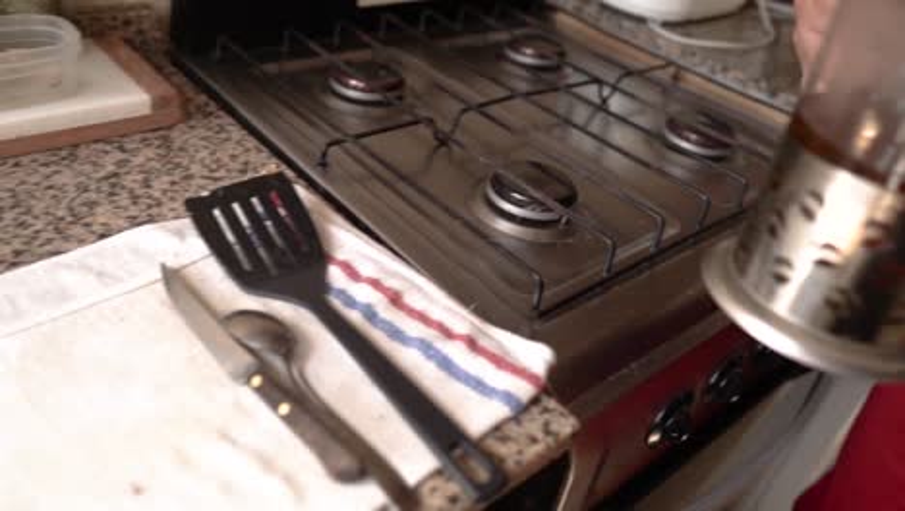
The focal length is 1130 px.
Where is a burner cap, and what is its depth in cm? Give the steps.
Location: (523, 198)
Edges: (486, 192), (577, 192)
Size in pixels = 577 - 486 = 91 px
Physical size ~ 7.5 cm
Depth = focal length * physical size / size in pixels = 1130 * 7.5 / 91 = 93.1 cm
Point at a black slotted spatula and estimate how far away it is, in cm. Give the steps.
Location: (298, 275)
Edges: (217, 190), (496, 492)
Size in pixels = sqrt((496 - 217)**2 + (492 - 190)**2) = 411 px
Physical size ~ 28.7 cm
Depth = focal length * physical size / size in pixels = 1130 * 28.7 / 411 = 78.9 cm
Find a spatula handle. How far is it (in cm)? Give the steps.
Location: (420, 411)
Edges: (318, 302), (496, 494)
Size in pixels = sqrt((496 - 318)**2 + (494 - 302)**2) = 262 px
Physical size ~ 15.8 cm
Depth = focal length * physical size / size in pixels = 1130 * 15.8 / 262 = 68.1 cm
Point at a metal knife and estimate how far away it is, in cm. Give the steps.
Location: (260, 380)
Edges: (161, 266), (356, 479)
Size in pixels = sqrt((356 - 161)**2 + (479 - 266)**2) = 289 px
Physical size ~ 18.0 cm
Depth = focal length * physical size / size in pixels = 1130 * 18.0 / 289 = 70.4 cm
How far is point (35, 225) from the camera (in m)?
0.809
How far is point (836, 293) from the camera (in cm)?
64.6
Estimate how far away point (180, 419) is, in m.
0.679
